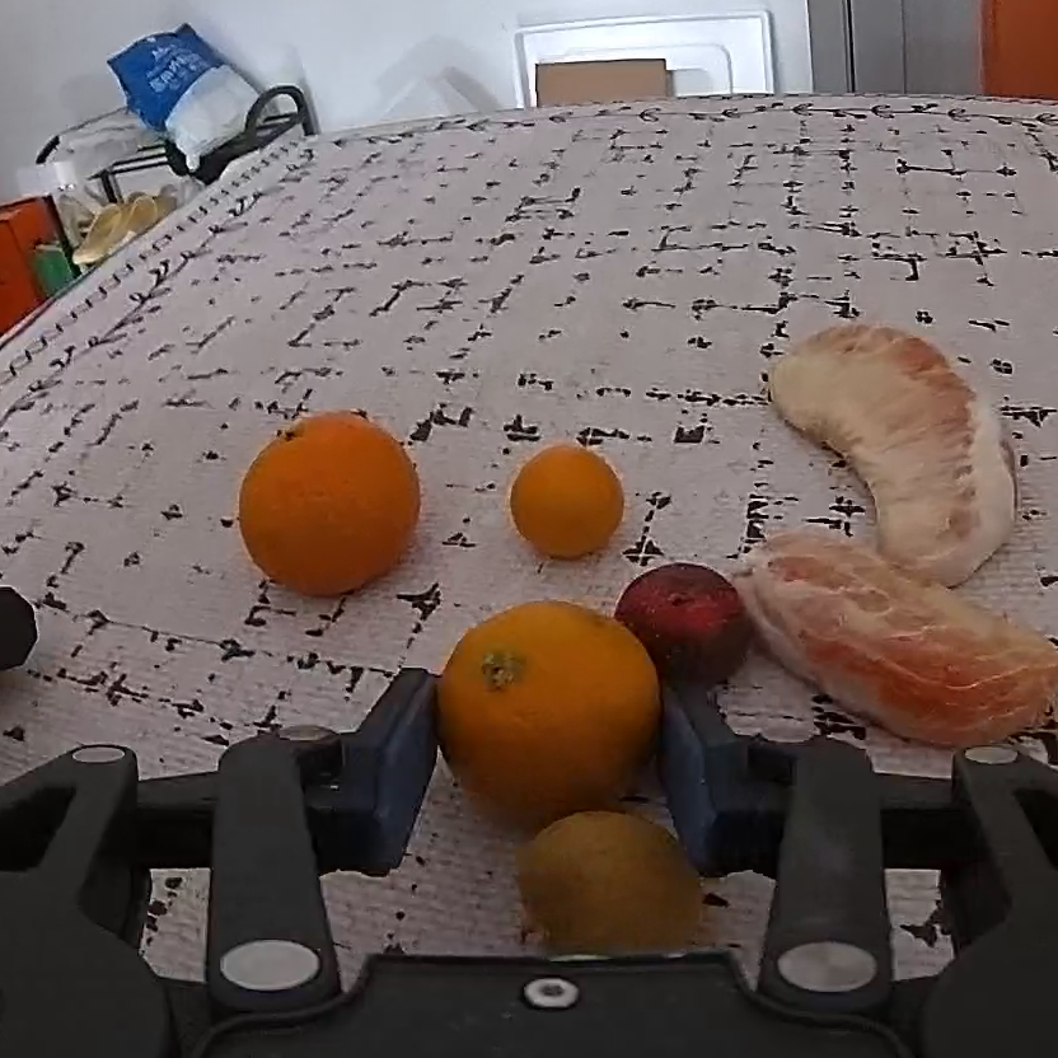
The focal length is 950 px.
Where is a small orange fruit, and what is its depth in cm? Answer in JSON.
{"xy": [329, 501], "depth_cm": 20.0}
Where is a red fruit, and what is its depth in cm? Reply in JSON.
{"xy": [683, 611], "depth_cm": 17.1}
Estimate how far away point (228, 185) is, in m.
0.490
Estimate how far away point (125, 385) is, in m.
0.314
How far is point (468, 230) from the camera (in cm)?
36.8
